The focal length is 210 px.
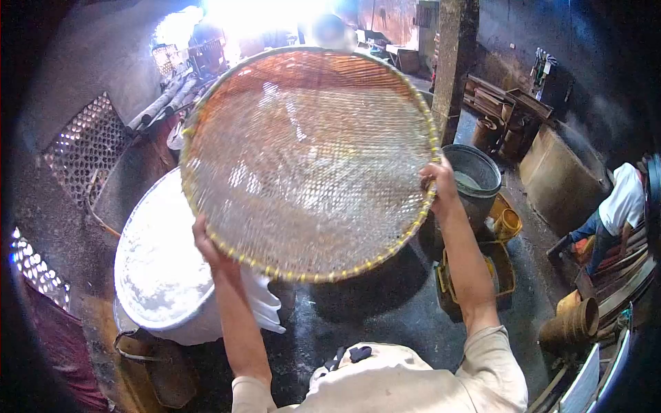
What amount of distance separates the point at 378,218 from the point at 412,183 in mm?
99

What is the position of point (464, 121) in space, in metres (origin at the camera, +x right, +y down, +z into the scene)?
(2.057, -1.408, 2.785)

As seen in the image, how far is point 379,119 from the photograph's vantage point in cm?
47.0

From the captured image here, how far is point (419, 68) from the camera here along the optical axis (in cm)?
441.1

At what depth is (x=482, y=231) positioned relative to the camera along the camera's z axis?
1267 mm

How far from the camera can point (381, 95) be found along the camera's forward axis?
46.4 centimetres

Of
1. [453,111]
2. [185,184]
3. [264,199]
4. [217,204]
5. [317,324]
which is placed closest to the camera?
[185,184]

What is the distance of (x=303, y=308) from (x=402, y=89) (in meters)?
1.39

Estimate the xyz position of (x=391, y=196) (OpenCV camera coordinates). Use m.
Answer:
(0.107, -0.025, 0.417)

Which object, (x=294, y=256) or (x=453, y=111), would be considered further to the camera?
(x=453, y=111)

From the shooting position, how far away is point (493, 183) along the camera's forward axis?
113.2 centimetres

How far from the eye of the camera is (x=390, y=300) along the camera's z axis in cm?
135.1

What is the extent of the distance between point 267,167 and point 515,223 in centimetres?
164.4

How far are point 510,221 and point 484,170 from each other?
0.46 m

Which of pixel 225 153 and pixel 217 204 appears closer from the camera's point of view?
pixel 217 204

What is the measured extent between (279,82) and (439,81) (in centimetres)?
94.1

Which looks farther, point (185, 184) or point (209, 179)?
point (209, 179)

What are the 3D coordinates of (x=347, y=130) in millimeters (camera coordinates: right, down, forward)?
(24, -188, 489)

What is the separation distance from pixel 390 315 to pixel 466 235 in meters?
1.17

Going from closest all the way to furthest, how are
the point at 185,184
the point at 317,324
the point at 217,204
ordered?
the point at 185,184 < the point at 217,204 < the point at 317,324

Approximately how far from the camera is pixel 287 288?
54.93 inches

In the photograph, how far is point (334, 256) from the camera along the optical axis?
0.37 meters

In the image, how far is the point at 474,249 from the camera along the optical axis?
0.33 metres
